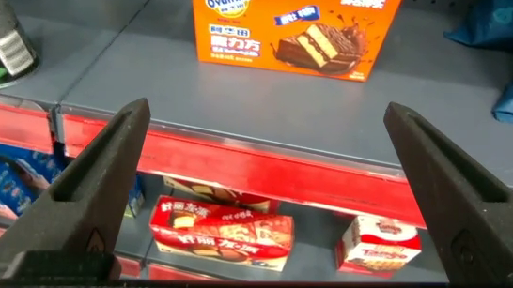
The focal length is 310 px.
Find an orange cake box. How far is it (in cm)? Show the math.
Location: (296, 11)
Edge pixels: (192, 0), (390, 24)
Span in the image = √((390 - 192)² + (24 - 0)²) = 199 px
True span ≈ 17.4 cm
Depth = focal length · true span / span in the image = 310 · 17.4 / 199 = 27.1 cm
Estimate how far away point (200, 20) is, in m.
0.28
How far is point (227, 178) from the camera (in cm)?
26.6
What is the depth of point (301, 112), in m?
0.28
